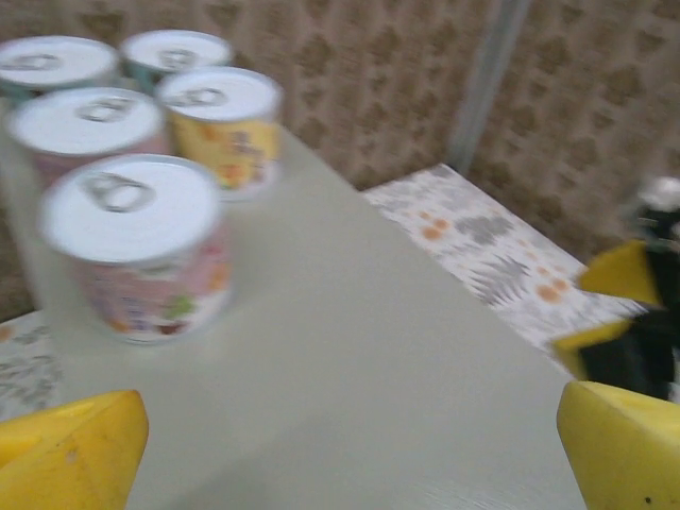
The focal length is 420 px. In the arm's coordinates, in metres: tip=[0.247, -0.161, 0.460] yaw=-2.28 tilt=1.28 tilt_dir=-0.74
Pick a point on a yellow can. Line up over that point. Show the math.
Yellow can: at (225, 128)
Where the gripper would land: below the image
Offset right in the image ≈ -0.071 m
Offset up in the image ≈ 0.190 m
Image right, in the arm's axes = (cos(yaw), sin(yaw)) = (cos(-2.28), sin(-2.28)) = (-0.651, -0.759)
Image up, in the arm's axes = (-sin(yaw), cos(yaw)) = (0.759, -0.651)
Move = offset right * image right + offset up * image up = -0.071 * (-0.651, -0.759) + 0.190 * (0.759, -0.651) = (0.190, -0.070) m
New position = tip + move = (0.247, -0.161) + (0.190, -0.070) = (0.437, -0.231) m
Distance to move = sqrt(0.190^2 + (-0.070)^2) = 0.202 m
Lined up before the move (within 0.02 m)? 0.202 >= 0.02, so no
